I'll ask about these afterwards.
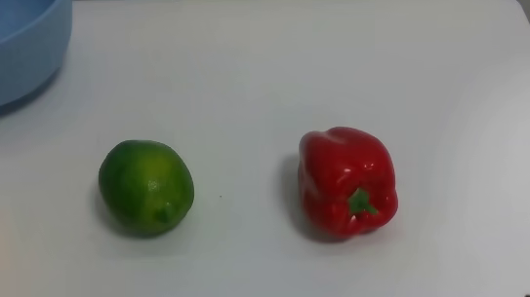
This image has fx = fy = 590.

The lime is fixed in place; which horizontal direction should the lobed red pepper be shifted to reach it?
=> left
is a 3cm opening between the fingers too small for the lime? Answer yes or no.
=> yes
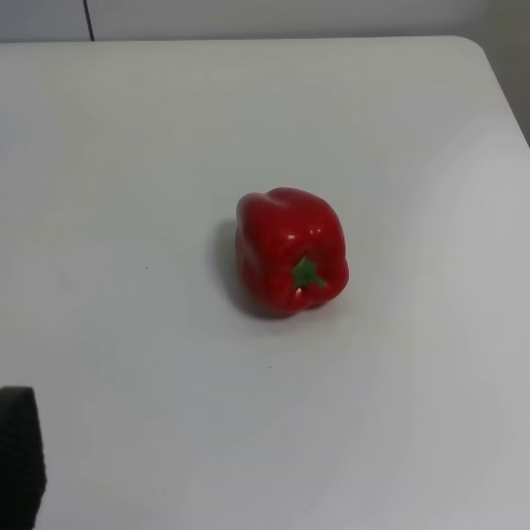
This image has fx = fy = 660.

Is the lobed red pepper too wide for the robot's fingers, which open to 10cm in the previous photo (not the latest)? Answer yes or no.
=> no
